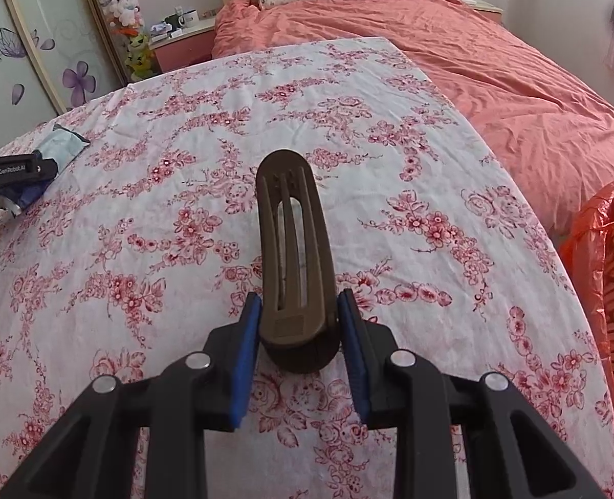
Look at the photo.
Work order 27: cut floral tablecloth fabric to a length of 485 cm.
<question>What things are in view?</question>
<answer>A long brown slotted object, black gripper jaws, a floral cloth, a small packet, a bed with a pinkish-red cover, and a red plastic bag at the edge are in view.</answer>
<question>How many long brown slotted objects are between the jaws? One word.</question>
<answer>One</answer>
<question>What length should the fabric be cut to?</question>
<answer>485 cm</answer>
<question>What distance separates the brown clip at (x=295, y=261) from the camera in m? Tell me briefly.</question>
<answer>Maybe 0.13 metres.</answer>
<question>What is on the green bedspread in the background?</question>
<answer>The bedspread in the background is pinkish red, not green.</answer>
<question>The point at (x=131, y=404) and the point at (x=278, y=339): which of them is farther from the lens? Answer in a sentence.</question>
<answer>It's the point at (x=278, y=339).</answer>
<question>What is the depth value of the point at (x=337, y=222) in m? Tell me briefly.</question>
<answer>0.16 metres from the camera.</answer>
<question>The point at (x=97, y=148) is how far from the camera in m? Answer in a sentence.</question>
<answer>The depth is 0.24 metres.</answer>
